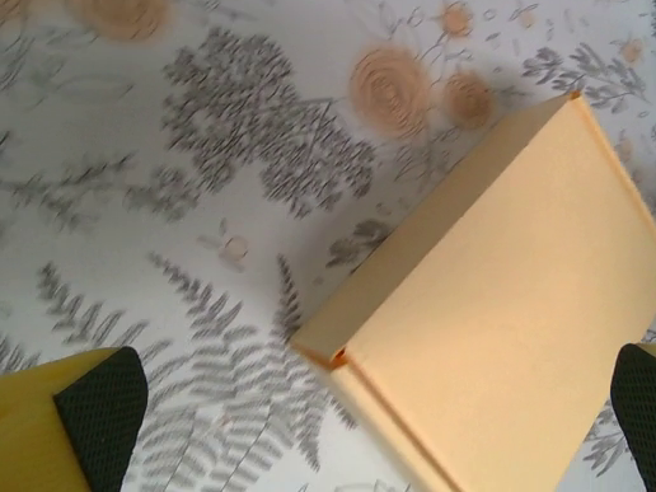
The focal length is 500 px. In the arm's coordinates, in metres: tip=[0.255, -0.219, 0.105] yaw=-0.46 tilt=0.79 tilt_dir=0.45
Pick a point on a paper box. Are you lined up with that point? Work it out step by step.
Paper box: at (472, 340)
Where the gripper would land, going straight down: (241, 320)
Error right in the picture ≈ 0.066 m
Error up in the picture ≈ -0.007 m
Picture right, in the arm's axes = (cos(yaw), sin(yaw)) = (cos(-0.46), sin(-0.46)) = (0.896, -0.444)
Picture up, in the arm's axes = (-sin(yaw), cos(yaw)) = (0.444, 0.896)
Move = error right × picture right + error up × picture up = 0.066 × (0.896, -0.444) + (-0.007) × (0.444, 0.896) = (0.056, -0.036) m
Goal = tip + move = (0.255, -0.219) + (0.056, -0.036) = (0.311, -0.255) m
Length of the move = √(0.056² + (-0.036)²) = 0.067 m
Lined up (within 0.02 m)? 0.067 ≥ 0.02, so no
